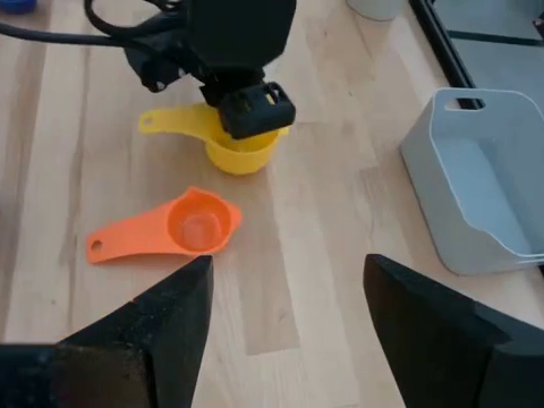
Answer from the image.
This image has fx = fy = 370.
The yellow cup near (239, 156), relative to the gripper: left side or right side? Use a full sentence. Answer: The yellow cup near (239, 156) lies to the gripper's left.
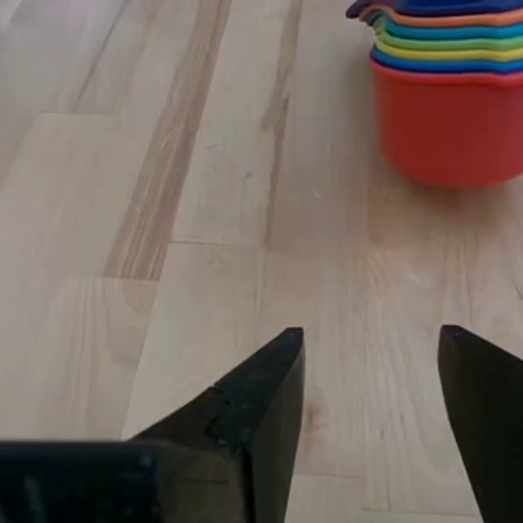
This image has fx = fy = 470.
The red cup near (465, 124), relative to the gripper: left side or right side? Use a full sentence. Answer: The red cup near (465, 124) lies to the gripper's right.
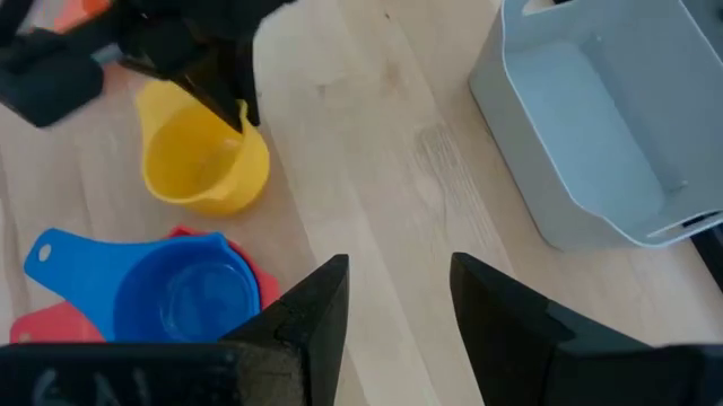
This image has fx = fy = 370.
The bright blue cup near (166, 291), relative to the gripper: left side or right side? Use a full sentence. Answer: The bright blue cup near (166, 291) lies to the gripper's left.
